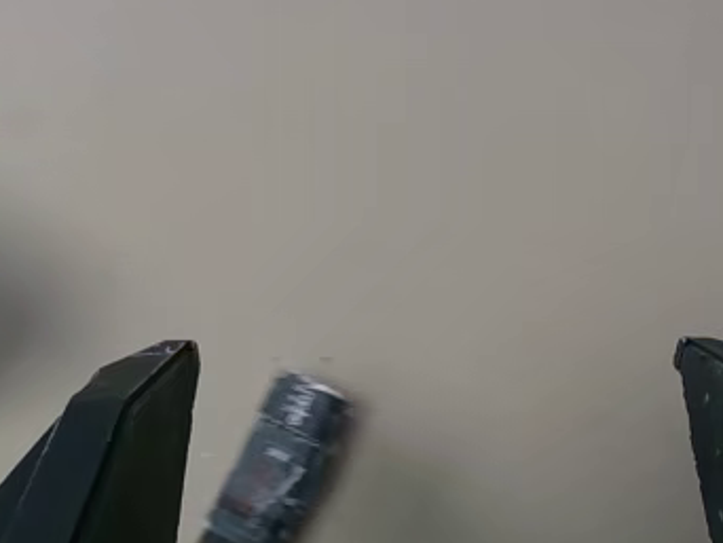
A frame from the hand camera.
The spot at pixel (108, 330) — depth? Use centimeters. Around 21.0 cm.
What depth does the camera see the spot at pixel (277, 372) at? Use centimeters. Around 20.1 cm.
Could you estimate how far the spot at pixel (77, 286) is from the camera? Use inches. Around 8.5 in.
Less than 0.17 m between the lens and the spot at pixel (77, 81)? No.
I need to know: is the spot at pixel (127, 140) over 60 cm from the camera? No.
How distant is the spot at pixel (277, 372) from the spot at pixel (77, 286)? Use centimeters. Around 5.9 cm.
